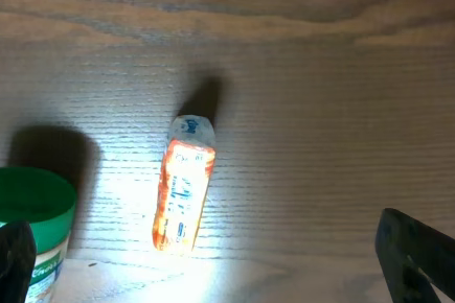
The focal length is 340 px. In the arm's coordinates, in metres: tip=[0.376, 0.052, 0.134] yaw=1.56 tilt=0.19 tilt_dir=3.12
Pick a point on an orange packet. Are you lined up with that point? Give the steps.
Orange packet: at (187, 163)
Where the gripper would land: (198, 142)
Error right in the picture ~ -0.006 m
Error up in the picture ~ -0.011 m
Picture right, in the arm's axes = (cos(yaw), sin(yaw)) = (cos(1.56), sin(1.56)) = (0.011, 1.000)
Picture up, in the arm's axes = (-sin(yaw), cos(yaw)) = (-1.000, 0.011)
Move = error right * picture right + error up * picture up = -0.006 * (0.011, 1.000) + (-0.011) * (-1.000, 0.011) = (0.011, -0.006) m
Target = tip + move = (0.376, 0.052) + (0.011, -0.006) = (0.387, 0.046) m
Distance to move = sqrt(0.011**2 + (-0.006)**2) = 0.013 m
Lined up (within 0.02 m)? 0.013 < 0.02, so yes
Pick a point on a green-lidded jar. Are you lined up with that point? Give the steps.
Green-lidded jar: at (14, 193)
Where the gripper would land: (198, 142)
Error right in the picture ~ -0.115 m
Error up in the picture ~ -0.039 m
Picture right, in the arm's axes = (cos(yaw), sin(yaw)) = (cos(1.56), sin(1.56)) = (0.011, 1.000)
Picture up, in the arm's axes = (-sin(yaw), cos(yaw)) = (-1.000, 0.011)
Move = error right * picture right + error up * picture up = -0.115 * (0.011, 1.000) + (-0.039) * (-1.000, 0.011) = (0.038, -0.115) m
Target = tip + move = (0.376, 0.052) + (0.038, -0.115) = (0.414, -0.063) m
Distance to move = sqrt(0.038**2 + (-0.115)**2) = 0.121 m
Lined up (within 0.02 m)? 0.121 >= 0.02, so no
